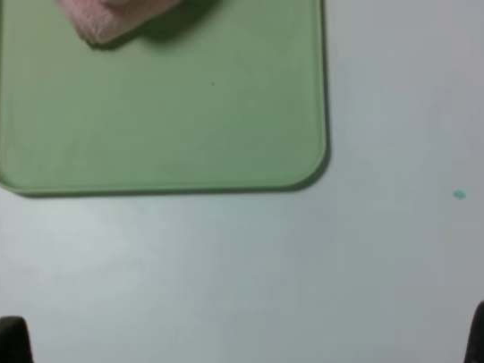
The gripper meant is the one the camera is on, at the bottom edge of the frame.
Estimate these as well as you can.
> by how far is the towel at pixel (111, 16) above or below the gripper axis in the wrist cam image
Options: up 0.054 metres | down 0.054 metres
up 0.054 metres
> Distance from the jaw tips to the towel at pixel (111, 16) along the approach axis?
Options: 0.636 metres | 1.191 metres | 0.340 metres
0.340 metres
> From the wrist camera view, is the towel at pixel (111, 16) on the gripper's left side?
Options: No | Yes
Yes
